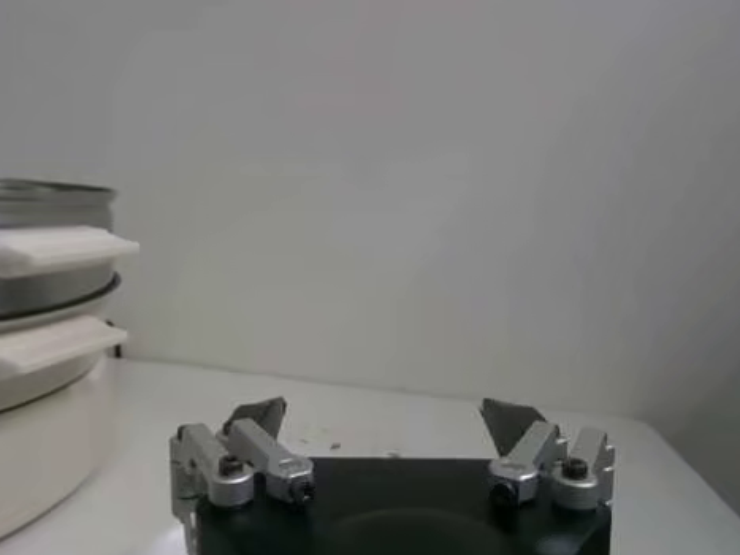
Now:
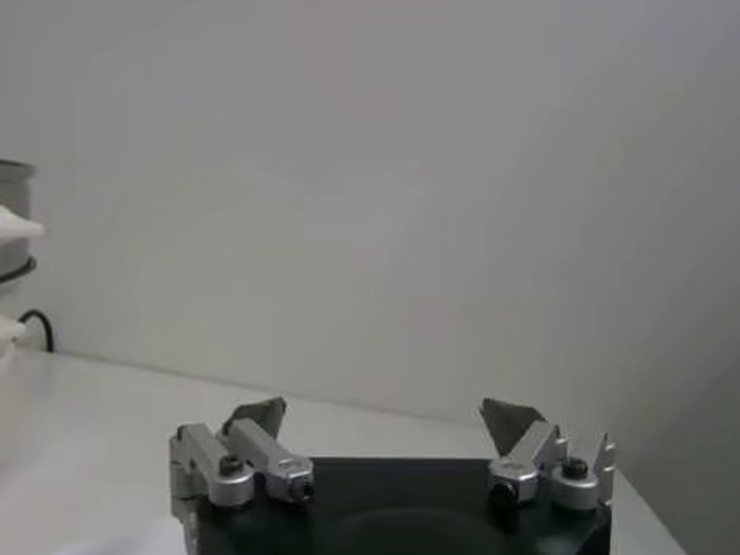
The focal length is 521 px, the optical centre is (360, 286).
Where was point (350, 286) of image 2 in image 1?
[394, 281]
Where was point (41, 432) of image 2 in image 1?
[126, 428]
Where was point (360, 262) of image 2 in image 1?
[402, 258]
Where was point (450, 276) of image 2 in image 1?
[489, 267]
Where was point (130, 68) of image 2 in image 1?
[178, 89]
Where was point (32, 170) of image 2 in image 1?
[114, 194]
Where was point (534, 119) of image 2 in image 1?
[563, 114]
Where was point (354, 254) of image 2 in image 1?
[396, 251]
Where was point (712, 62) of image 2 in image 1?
[734, 48]
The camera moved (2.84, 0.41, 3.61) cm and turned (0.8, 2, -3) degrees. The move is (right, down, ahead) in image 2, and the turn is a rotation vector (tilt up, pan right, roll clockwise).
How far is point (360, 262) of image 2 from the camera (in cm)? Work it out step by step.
Match in image 1: (402, 258)
Lens distortion: small
With the camera's turn undone = (402, 258) rotated by (-0.8, -2, 3) degrees = (385, 267)
Disparity in x = 385 − 360 = 25 px
Pixels from centre = 385 − 360 = 25 px
Depth = (focal length × move right − pixels from centre × move ahead) / disparity = (521 × 2.84 − 25 × 3.61) / 25 = (1479.64 − 90.25) / 25 = 1389.39 / 25 = 55.6 cm
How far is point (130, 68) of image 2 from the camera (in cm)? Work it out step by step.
Match in image 1: (178, 89)
Lens distortion: small
With the camera's turn undone = (178, 89) rotated by (-0.8, -2, 3) degrees = (169, 85)
Disparity in x = 169 − 130 = 39 px
Pixels from centre = 169 − 360 = -191 px
Depth = (focal length × move right − pixels from centre × move ahead) / disparity = (521 × 2.84 − (-191) × 3.61) / 39 = (1479.64 − (-689.51)) / 39 = 2169.15 / 39 = 55.6 cm
